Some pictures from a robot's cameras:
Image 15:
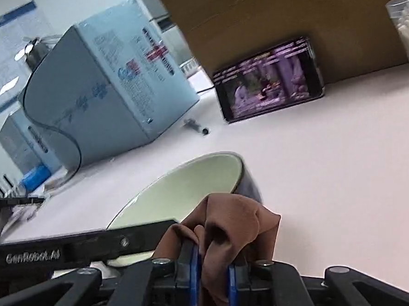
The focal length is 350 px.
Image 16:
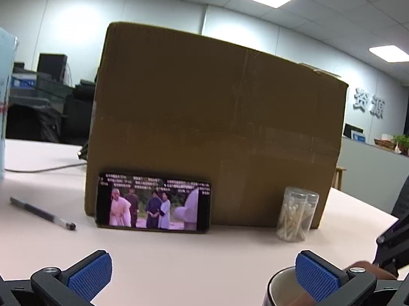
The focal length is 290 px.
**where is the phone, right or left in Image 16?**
Left

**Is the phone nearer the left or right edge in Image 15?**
Right

